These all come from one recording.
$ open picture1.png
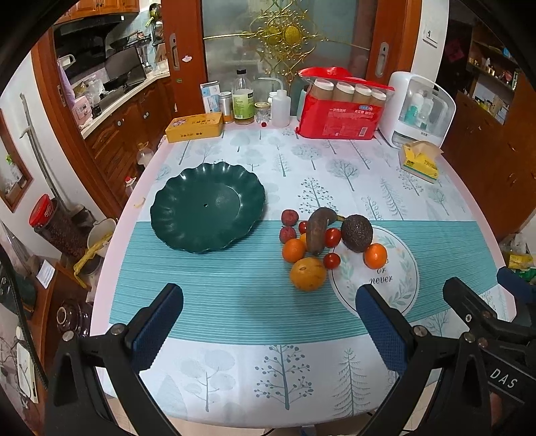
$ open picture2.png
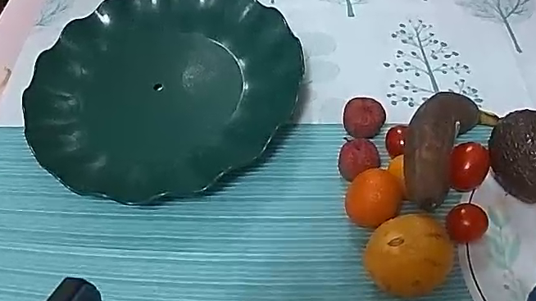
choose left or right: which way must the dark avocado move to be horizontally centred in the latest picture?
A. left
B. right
A
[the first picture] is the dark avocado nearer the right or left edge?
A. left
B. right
B
